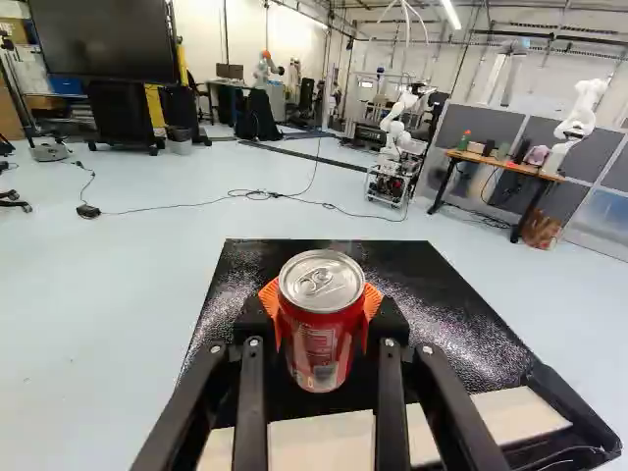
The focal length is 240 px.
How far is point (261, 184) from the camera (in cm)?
291.6
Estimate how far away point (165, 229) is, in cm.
184.8
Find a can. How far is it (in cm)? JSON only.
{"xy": [321, 282], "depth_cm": 15.7}
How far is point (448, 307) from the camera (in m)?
0.395
